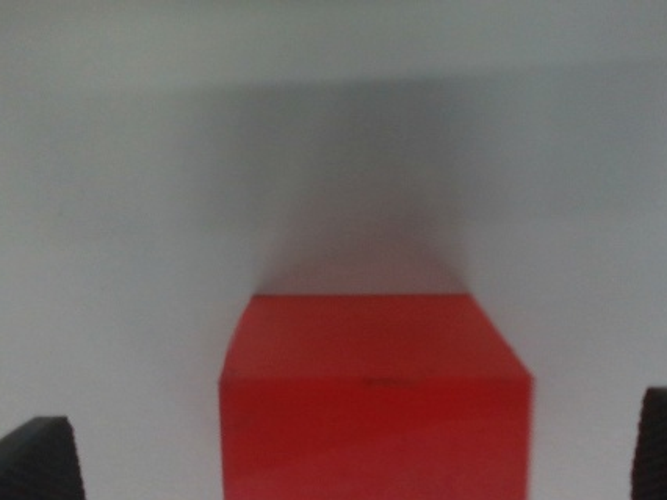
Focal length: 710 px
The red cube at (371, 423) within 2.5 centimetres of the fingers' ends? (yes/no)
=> Yes
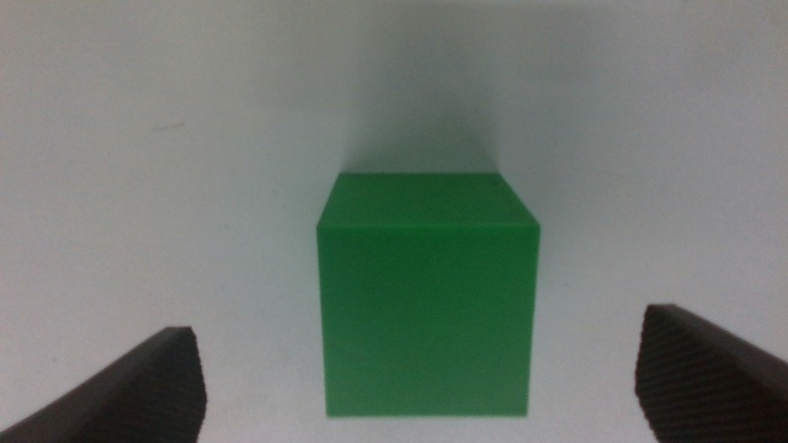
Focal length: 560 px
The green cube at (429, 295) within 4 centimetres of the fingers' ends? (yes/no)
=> Yes
